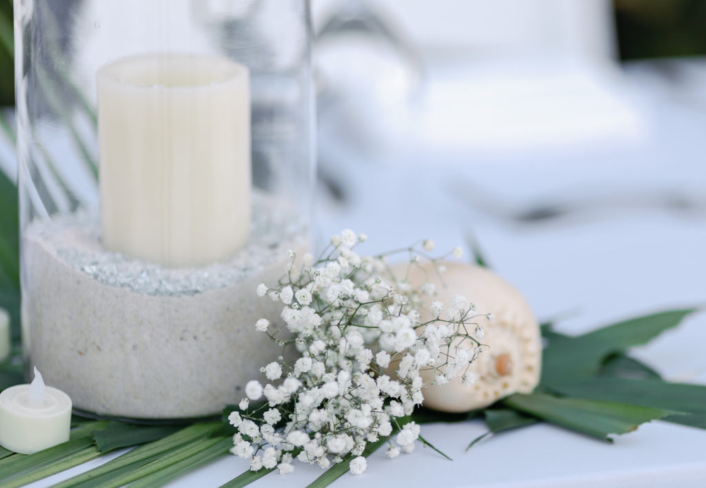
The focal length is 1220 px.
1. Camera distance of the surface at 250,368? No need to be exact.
0.62 m
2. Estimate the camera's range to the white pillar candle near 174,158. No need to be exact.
0.60 m
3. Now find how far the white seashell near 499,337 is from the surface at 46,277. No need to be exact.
0.23 m
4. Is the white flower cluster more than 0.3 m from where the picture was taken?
Yes
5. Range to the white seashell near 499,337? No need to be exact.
0.63 m
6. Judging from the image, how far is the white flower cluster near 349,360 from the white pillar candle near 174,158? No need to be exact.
0.13 m
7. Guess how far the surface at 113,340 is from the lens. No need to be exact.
0.60 m
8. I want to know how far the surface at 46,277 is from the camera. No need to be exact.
0.62 m
